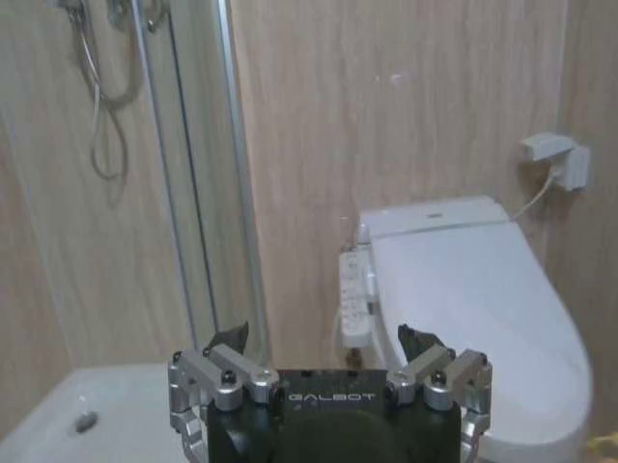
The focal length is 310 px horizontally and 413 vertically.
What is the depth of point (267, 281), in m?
1.217
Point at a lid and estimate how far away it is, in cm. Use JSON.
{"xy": [470, 285], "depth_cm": 70.9}
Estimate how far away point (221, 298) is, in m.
1.014
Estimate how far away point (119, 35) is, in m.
1.065
